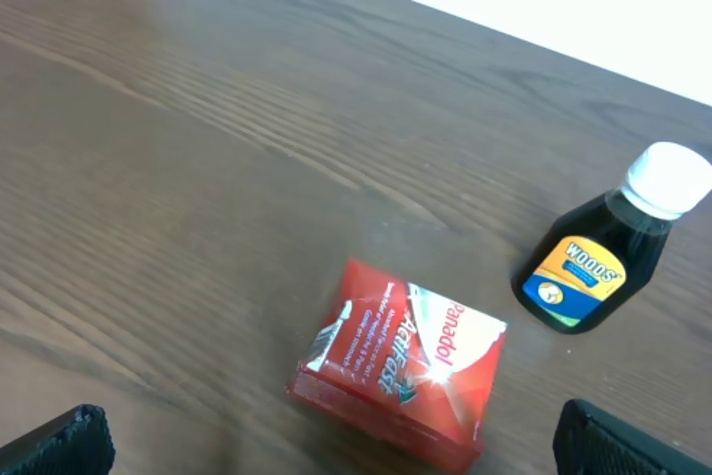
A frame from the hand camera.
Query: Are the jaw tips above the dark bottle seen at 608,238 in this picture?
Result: No.
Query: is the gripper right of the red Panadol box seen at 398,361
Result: No.
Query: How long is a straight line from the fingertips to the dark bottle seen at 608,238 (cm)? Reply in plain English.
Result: Distance from the fingertips to the dark bottle seen at 608,238: 19.4 centimeters.
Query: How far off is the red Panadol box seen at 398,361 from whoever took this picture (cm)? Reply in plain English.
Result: The camera's distance to the red Panadol box seen at 398,361 comes out to 20.5 centimeters.
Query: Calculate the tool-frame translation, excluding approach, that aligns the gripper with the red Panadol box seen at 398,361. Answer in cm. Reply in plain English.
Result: In gripper coordinates, pointing the fingers straight at the red Panadol box seen at 398,361 calls for a shift of 3.4 centimeters to the right and 5.7 centimeters down.
